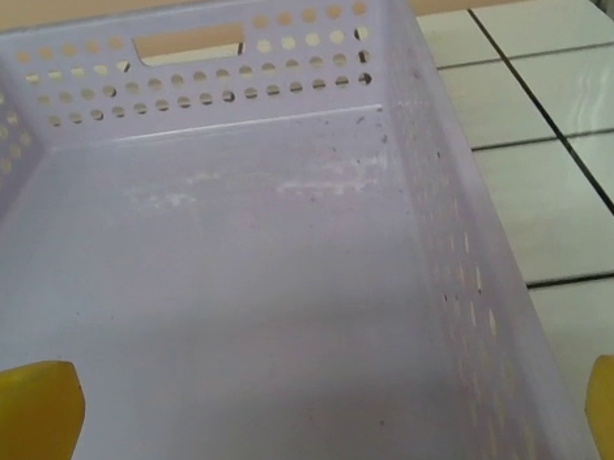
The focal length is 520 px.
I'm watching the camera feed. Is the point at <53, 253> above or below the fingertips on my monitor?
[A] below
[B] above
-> [B]
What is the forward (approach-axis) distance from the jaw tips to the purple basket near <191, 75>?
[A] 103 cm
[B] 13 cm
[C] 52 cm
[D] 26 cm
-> [D]
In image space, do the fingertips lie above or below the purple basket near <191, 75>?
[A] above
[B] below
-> [B]
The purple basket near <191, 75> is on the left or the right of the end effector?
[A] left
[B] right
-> [A]
